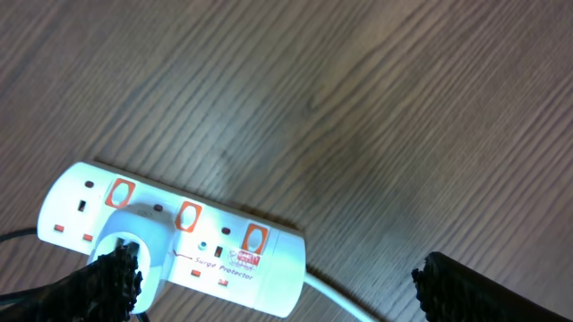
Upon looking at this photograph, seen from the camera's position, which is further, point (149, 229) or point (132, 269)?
point (149, 229)

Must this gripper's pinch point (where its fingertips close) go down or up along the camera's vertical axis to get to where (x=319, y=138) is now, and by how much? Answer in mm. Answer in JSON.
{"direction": "up", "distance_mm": 54}

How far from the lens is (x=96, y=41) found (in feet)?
0.766

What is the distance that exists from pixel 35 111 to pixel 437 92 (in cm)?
33.6

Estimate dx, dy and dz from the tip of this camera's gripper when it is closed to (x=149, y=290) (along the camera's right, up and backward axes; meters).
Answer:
(-0.090, -0.052, -0.098)

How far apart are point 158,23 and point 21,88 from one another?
0.122 metres

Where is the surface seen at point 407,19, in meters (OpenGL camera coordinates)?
(0.105, 0.120, -0.245)

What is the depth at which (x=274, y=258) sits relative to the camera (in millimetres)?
223

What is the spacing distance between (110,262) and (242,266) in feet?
0.502

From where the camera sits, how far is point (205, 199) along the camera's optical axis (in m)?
0.235

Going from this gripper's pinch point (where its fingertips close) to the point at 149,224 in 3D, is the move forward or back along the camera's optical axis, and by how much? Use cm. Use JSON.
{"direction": "forward", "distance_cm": 9.5}

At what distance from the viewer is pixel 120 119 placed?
238 mm

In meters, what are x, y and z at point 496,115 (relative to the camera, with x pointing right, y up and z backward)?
(0.188, 0.039, -0.254)

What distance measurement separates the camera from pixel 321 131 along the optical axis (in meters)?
0.246

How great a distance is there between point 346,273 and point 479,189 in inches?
5.53

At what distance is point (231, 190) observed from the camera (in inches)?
9.66

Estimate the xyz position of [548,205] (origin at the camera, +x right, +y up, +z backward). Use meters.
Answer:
(0.240, -0.041, -0.261)

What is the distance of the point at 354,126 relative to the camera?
0.248 m

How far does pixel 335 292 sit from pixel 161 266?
0.450 feet

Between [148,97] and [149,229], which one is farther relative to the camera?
[148,97]

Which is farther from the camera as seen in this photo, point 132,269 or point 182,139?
point 182,139

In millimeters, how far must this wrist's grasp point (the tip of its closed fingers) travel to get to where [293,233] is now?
140

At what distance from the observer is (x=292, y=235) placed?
23.0cm

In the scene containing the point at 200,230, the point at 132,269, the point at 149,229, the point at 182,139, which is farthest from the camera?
the point at 182,139

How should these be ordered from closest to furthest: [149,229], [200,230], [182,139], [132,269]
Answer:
1. [132,269]
2. [149,229]
3. [200,230]
4. [182,139]

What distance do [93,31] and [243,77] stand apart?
126 mm

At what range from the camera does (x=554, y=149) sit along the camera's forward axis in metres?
0.258
